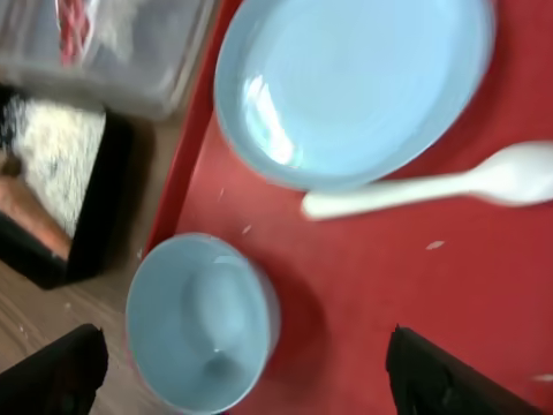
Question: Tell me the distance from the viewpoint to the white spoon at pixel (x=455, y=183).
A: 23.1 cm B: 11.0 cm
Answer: A

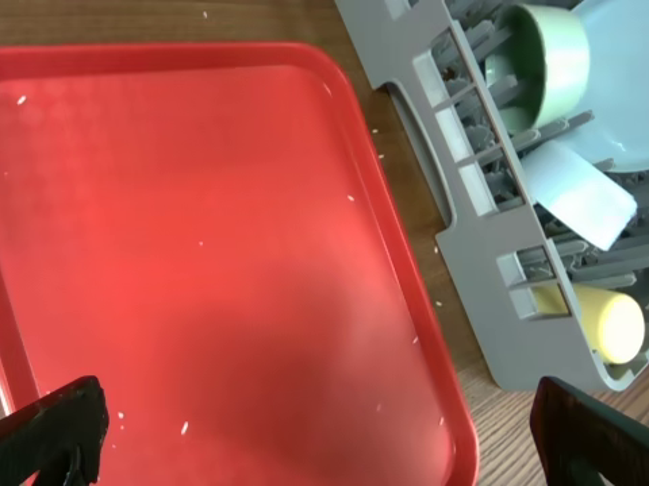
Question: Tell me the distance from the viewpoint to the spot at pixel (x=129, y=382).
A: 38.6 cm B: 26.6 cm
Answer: B

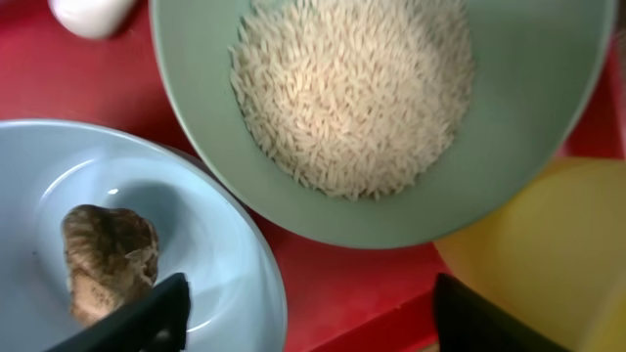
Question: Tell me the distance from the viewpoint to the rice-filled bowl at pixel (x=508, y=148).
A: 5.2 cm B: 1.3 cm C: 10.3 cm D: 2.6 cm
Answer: C

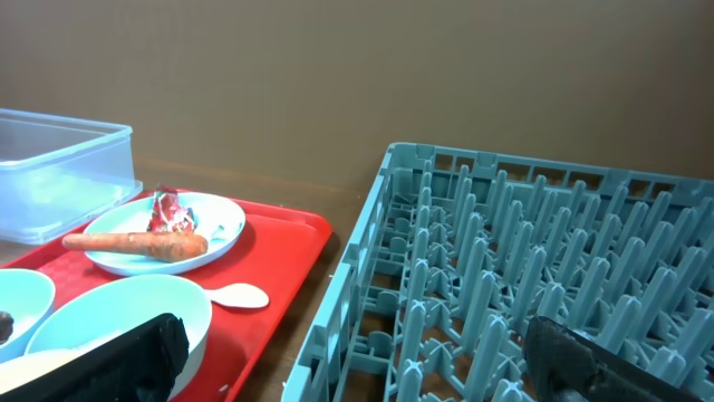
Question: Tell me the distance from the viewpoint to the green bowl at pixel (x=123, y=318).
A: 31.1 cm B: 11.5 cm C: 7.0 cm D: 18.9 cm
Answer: A

